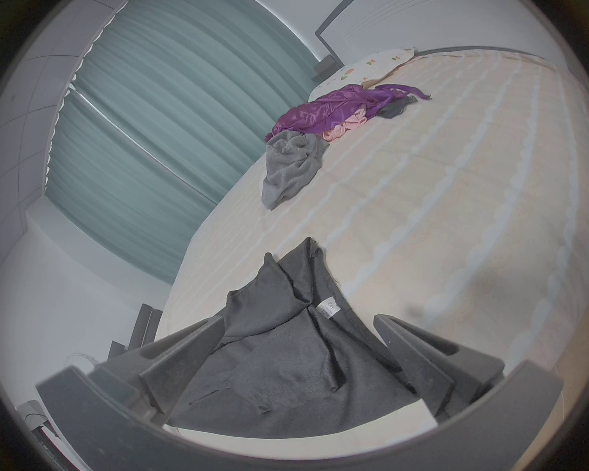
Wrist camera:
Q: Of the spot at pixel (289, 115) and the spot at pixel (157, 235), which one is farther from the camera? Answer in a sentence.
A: That's the spot at pixel (157, 235).
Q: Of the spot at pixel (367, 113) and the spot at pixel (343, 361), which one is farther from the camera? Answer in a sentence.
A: That's the spot at pixel (367, 113).
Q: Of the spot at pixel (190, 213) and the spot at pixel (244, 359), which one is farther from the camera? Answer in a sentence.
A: That's the spot at pixel (190, 213).
